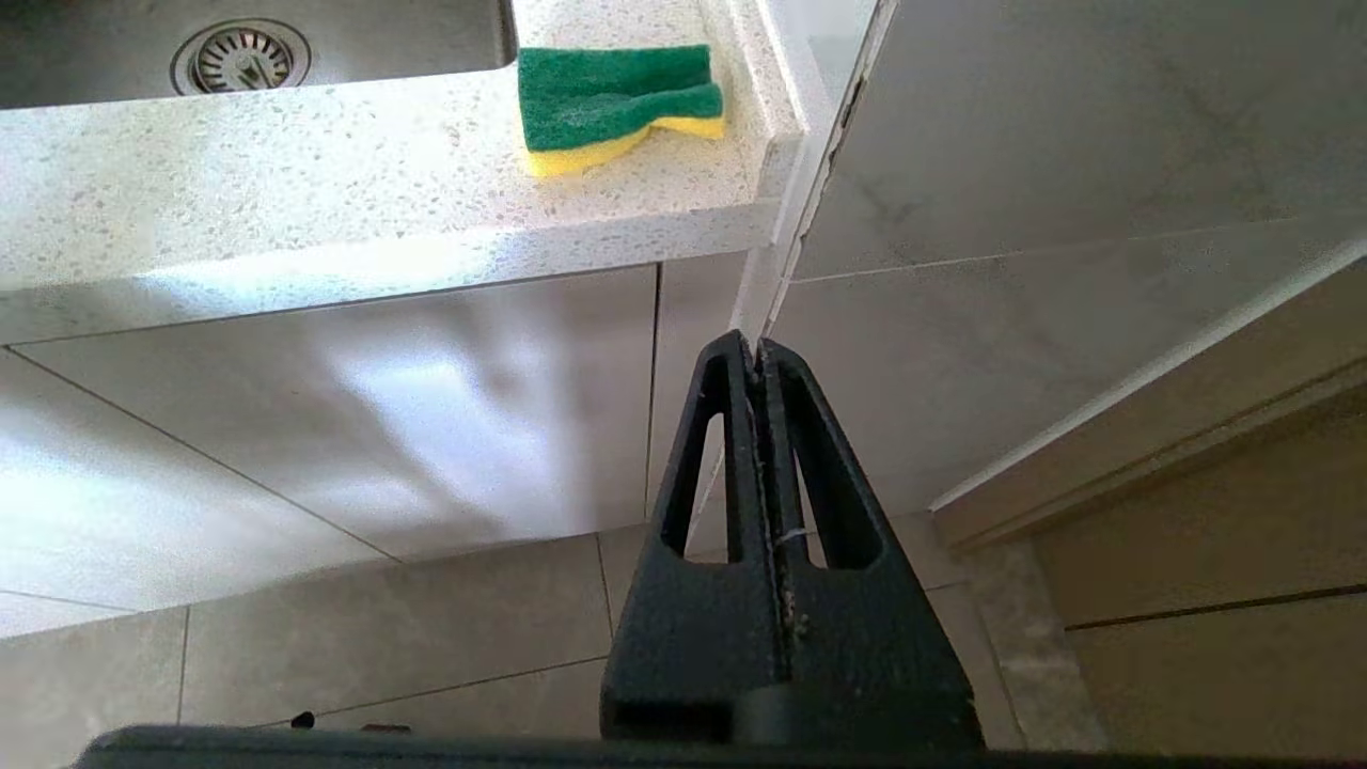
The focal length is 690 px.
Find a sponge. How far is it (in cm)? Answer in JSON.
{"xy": [595, 94], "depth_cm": 33.8}
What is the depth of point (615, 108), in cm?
32.7
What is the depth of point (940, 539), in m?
1.122
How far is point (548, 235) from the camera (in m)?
0.328
